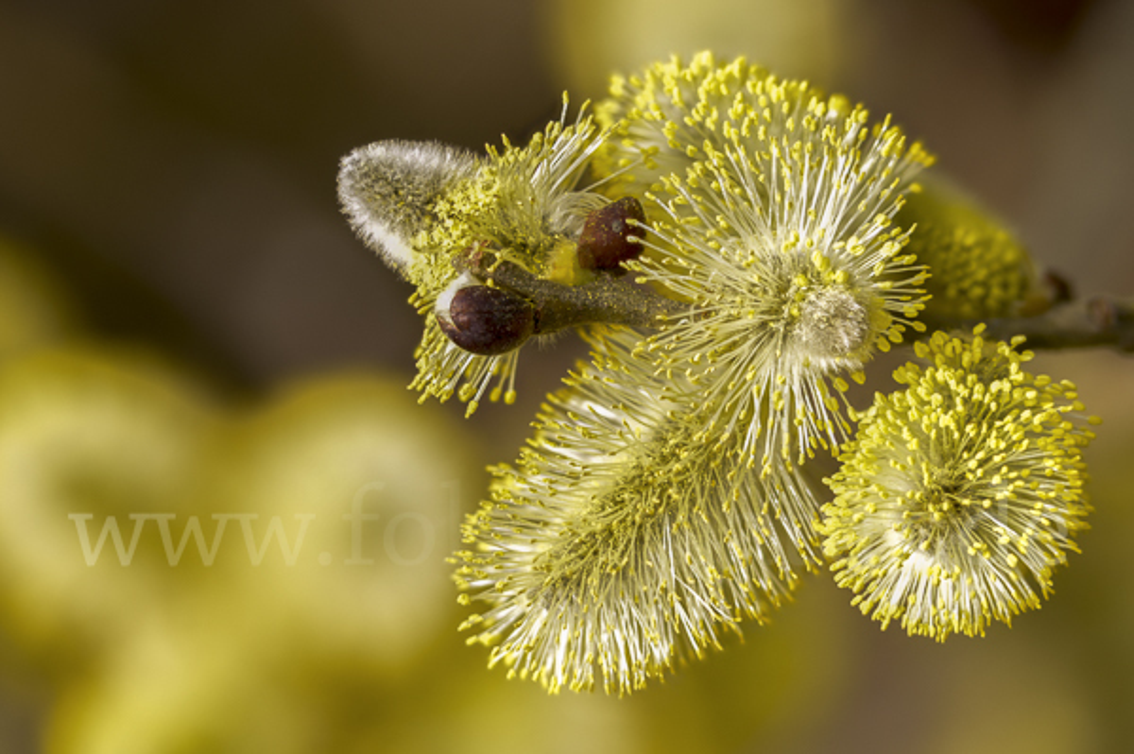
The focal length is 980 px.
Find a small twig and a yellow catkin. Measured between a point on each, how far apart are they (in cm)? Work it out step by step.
Small twig: at (575, 297), depth ≈ 6.2 cm
Yellow catkin: at (959, 490), depth ≈ 5.9 cm
Offset across the image ≈ 2.6 cm
Depth offset = 6.2 - 5.9 = 0.3 cm
Straight-line distance = √(offset across the image² + depth offset²) = √(2.6² + 0.3²) = 2.6 cm
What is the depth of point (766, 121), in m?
0.065
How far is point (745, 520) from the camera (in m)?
0.066
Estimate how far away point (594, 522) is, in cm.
6.4
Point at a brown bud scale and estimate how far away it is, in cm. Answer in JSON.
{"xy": [488, 320], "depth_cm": 5.8}
